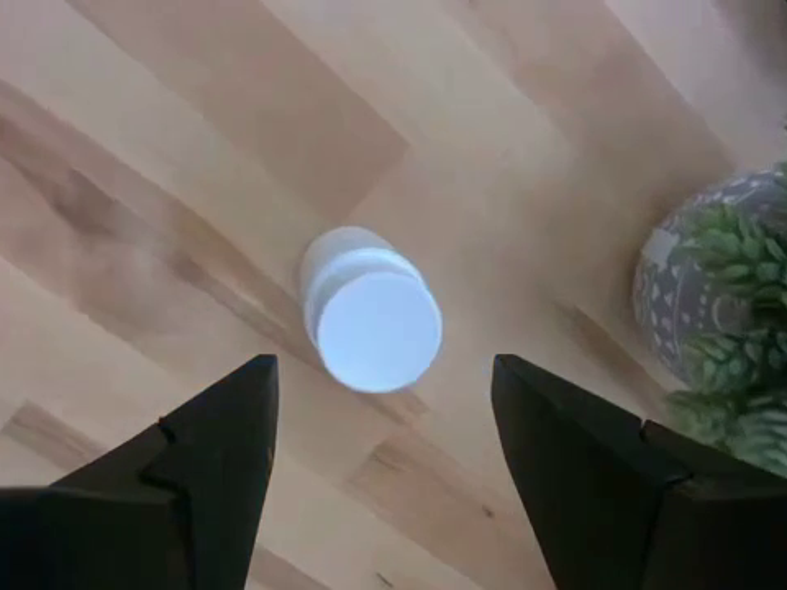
Tapping the potted plant on its right side as the camera sees it: will that move the potted plant away from the lone pill bottle at (x=371, y=320)?
no

Suppose something hits the lone pill bottle at (x=371, y=320) on the side opposite the potted plant. Does the lone pill bottle at (x=371, y=320) move left or right in the image?
right

